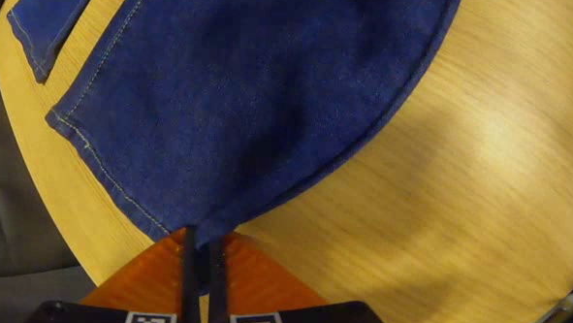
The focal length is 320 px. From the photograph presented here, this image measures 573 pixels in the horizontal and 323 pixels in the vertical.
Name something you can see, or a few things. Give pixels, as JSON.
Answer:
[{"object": "yellow wooden table", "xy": [539, 78]}]

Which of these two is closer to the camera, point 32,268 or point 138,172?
point 138,172

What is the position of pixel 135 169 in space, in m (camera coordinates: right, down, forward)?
(-0.082, 0.008, 0.156)

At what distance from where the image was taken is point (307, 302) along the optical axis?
88mm

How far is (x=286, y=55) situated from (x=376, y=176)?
6.7 cm

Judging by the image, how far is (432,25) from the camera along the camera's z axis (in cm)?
10.1

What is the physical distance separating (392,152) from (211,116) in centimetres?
8.1

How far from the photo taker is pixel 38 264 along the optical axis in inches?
14.66

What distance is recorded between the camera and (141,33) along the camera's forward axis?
0.15 metres

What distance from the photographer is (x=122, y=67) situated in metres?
0.16

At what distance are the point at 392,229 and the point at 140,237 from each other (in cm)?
13.1

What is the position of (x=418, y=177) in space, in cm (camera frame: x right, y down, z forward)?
(5.1, 1.0, 11.3)

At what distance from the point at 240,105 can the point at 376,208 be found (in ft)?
0.25

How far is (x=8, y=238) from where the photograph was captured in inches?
13.82

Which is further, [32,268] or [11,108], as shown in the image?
[32,268]

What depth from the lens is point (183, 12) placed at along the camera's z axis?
142 mm

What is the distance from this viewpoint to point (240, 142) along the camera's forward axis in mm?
133
